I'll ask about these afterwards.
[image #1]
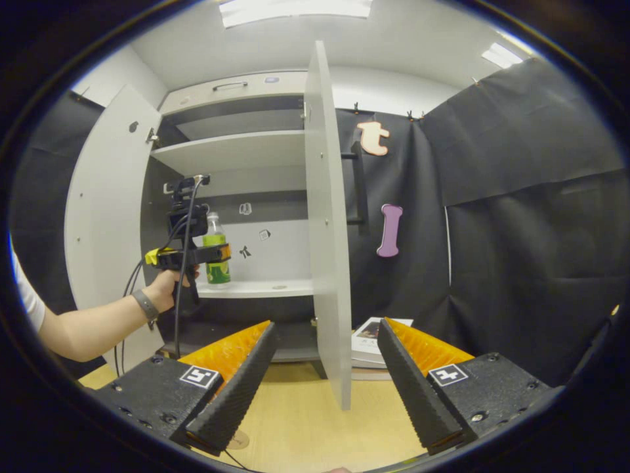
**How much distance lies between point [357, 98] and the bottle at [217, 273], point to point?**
~1.460 meters

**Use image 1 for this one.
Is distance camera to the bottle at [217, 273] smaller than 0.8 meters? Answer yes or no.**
yes

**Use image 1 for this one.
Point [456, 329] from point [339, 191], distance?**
~1.173 meters

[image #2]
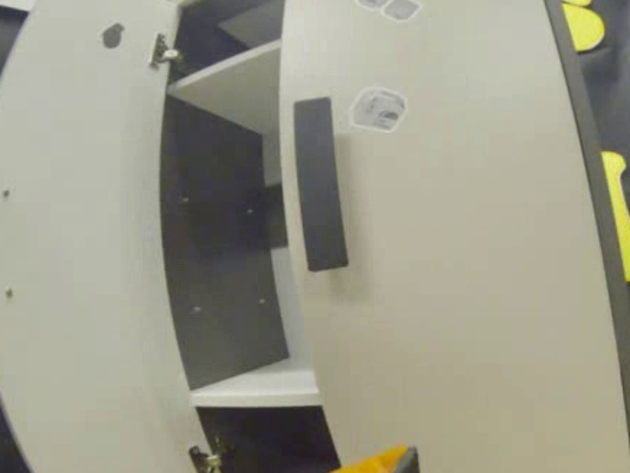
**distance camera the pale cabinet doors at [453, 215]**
~0.360 meters

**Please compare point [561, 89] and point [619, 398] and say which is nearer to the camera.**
point [619, 398]

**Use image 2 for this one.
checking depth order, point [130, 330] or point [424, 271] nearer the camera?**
point [424, 271]

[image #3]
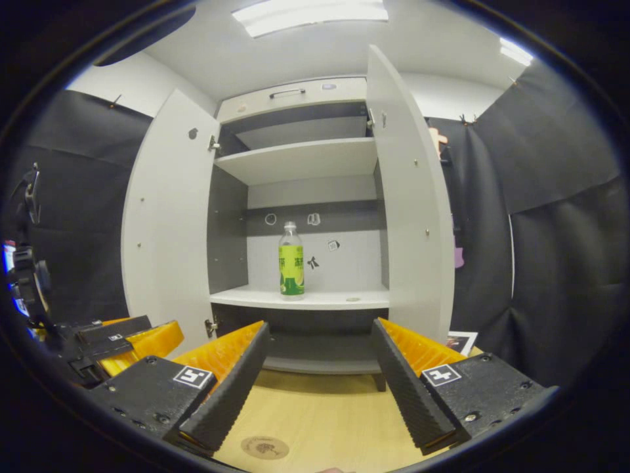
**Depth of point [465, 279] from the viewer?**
~0.827 meters

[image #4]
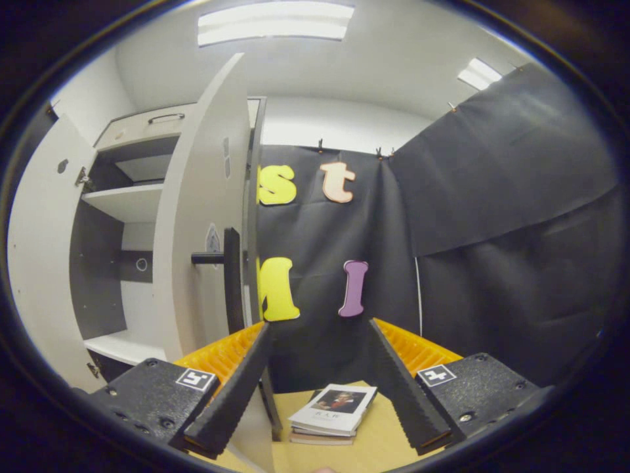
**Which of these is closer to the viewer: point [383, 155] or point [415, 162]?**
point [415, 162]

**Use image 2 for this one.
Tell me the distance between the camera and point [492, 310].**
~0.339 meters

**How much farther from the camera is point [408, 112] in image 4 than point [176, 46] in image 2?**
0.877 meters

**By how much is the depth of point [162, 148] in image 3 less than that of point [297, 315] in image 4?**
0.473 meters

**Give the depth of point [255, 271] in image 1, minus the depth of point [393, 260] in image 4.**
-0.182 meters

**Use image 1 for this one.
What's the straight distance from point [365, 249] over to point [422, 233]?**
~0.326 meters

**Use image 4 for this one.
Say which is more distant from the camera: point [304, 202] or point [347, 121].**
point [347, 121]

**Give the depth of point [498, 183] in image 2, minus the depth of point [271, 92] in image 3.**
-0.169 meters

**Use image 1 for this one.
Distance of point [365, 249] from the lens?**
~1.009 meters

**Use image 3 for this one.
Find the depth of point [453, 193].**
~0.883 meters

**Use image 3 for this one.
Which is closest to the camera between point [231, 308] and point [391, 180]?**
point [391, 180]

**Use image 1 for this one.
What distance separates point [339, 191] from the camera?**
~0.223 meters

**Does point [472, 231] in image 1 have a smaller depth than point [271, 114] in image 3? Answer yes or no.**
no

